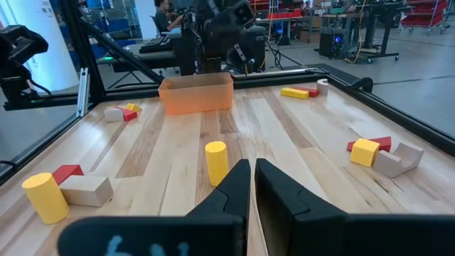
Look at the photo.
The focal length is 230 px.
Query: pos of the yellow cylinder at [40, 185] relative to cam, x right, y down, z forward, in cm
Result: (-22.4, 6.5, 26.9)
